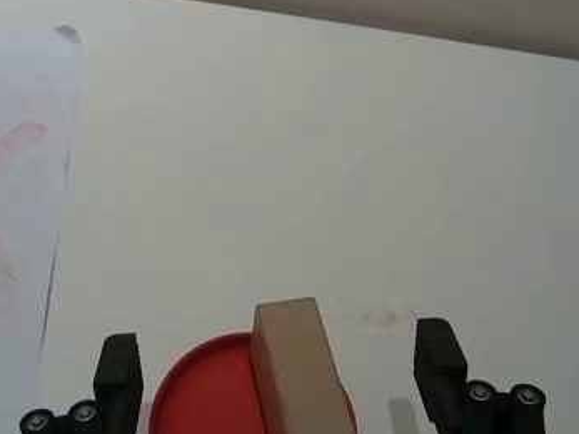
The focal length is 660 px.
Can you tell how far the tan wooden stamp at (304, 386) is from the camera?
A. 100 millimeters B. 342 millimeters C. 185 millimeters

C

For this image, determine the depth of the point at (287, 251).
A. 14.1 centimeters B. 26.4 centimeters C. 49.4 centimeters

B

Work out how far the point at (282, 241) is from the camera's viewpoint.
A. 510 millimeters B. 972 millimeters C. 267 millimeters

C

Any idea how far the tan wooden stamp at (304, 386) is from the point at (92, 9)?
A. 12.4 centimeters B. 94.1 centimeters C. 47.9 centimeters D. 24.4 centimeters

D

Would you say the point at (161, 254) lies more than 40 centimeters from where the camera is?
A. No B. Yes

A

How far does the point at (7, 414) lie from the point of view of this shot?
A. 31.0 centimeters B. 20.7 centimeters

B

